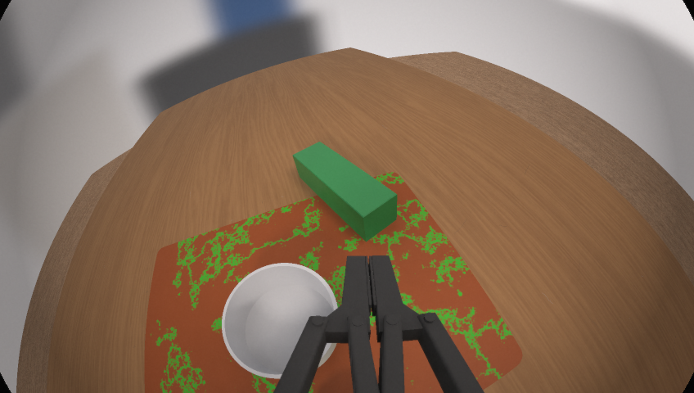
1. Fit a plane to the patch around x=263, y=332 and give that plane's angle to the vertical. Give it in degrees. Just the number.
90
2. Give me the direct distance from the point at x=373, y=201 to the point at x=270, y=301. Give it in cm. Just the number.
13.8
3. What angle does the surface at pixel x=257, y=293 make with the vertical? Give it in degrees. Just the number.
11
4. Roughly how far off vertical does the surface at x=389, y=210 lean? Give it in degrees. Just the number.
0
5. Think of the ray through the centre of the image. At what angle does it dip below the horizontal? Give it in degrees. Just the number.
44
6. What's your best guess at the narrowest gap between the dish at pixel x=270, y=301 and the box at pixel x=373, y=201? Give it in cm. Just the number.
6.5
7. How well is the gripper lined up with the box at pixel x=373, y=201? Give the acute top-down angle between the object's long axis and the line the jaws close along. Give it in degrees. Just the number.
53
